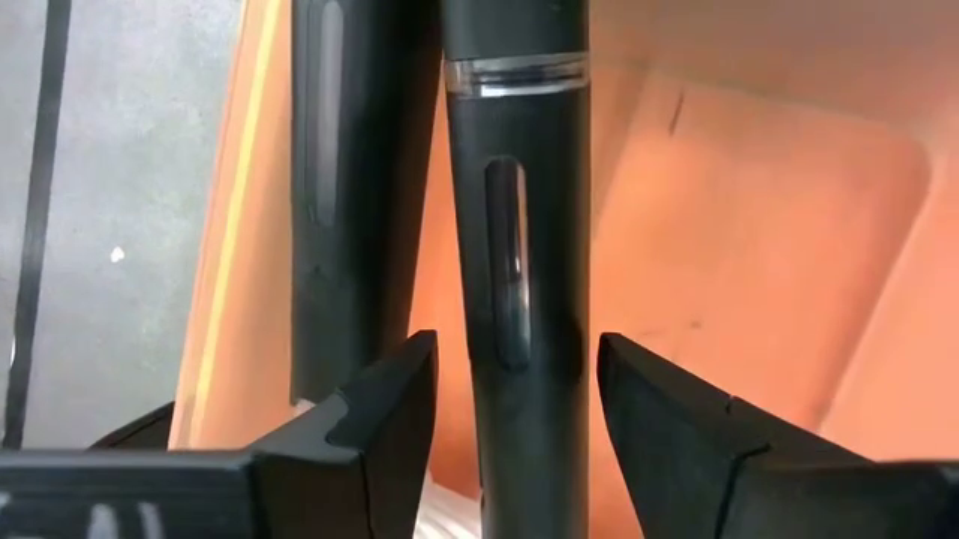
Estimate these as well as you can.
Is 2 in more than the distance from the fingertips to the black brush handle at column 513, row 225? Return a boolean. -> True
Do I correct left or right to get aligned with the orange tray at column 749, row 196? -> Right.
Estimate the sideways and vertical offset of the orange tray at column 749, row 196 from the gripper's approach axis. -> 7.1 cm right / 2.7 cm up.
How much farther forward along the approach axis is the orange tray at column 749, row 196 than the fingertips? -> 5.0 cm.
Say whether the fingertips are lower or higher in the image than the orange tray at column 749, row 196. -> Lower.
